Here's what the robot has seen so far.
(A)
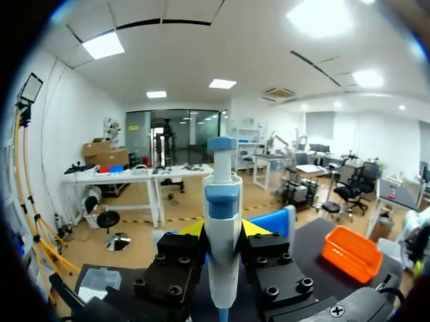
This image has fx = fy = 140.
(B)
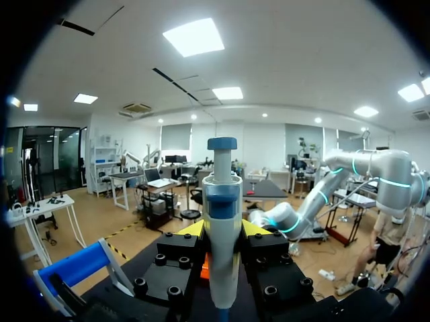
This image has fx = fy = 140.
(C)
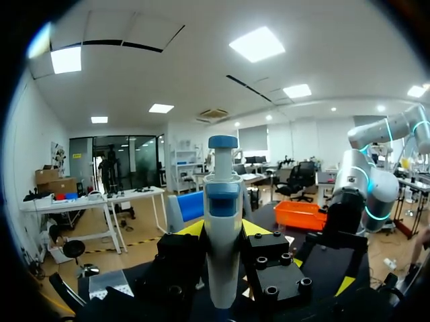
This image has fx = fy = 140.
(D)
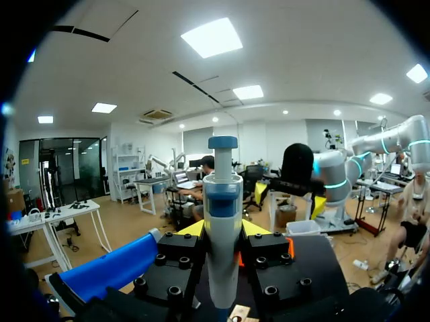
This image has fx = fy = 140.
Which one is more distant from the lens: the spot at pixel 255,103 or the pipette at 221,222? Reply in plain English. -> The spot at pixel 255,103 lies farther out.
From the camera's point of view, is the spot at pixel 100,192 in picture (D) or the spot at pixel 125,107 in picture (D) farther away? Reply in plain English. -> Looks like the spot at pixel 100,192 in picture (D).
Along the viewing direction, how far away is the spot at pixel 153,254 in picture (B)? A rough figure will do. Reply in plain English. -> The camera is 0.6 meters from the spot at pixel 153,254 in picture (B).
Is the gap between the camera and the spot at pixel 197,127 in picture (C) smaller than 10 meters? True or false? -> True.
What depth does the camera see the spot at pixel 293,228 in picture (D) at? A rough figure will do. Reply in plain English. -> 1.6 meters, roughly.
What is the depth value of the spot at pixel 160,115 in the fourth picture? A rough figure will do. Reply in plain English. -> I'd estimate 3.8 meters.
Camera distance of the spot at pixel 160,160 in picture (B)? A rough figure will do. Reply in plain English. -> I'd estimate 3.2 meters.
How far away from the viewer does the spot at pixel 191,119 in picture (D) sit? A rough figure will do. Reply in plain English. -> 4.5 meters or so.
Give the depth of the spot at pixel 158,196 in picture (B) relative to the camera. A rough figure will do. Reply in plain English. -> I'd say 2.9 meters.
